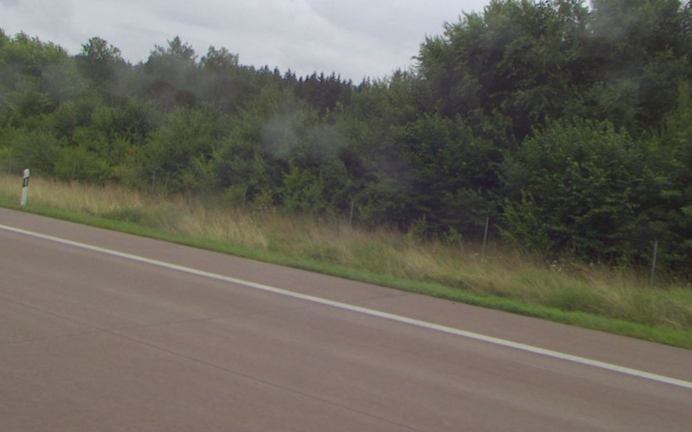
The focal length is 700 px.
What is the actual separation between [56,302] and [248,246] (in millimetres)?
8480

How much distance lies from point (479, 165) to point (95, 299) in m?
21.5

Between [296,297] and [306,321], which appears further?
[296,297]

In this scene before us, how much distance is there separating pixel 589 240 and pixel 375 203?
9164mm

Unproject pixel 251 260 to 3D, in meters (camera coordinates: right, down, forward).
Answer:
(-1.88, 0.84, 13.84)

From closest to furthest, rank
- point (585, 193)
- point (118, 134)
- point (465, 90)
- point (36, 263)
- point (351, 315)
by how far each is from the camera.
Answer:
point (351, 315) → point (36, 263) → point (585, 193) → point (465, 90) → point (118, 134)

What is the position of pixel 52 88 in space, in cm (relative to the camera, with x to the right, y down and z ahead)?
(-2177, -908, 5146)

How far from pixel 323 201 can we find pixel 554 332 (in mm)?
21706

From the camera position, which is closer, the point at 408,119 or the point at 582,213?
the point at 582,213

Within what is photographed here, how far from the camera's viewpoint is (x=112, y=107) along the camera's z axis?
135 ft

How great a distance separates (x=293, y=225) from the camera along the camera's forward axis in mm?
26109

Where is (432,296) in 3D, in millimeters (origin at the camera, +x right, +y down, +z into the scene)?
(1478, 1328, 12160)

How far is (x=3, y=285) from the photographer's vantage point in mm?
7871

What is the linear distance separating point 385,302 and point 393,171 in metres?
19.9

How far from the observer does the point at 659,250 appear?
22.7m

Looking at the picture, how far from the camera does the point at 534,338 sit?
30.2 feet

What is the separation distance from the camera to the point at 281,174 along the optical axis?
33.9m

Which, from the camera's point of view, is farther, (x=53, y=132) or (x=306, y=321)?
(x=53, y=132)

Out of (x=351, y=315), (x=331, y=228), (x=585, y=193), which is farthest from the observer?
(x=331, y=228)

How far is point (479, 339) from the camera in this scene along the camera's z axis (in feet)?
28.0

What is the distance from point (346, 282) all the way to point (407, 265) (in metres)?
4.74

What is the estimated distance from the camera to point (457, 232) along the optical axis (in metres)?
28.2

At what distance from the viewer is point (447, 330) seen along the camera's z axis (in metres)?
8.97
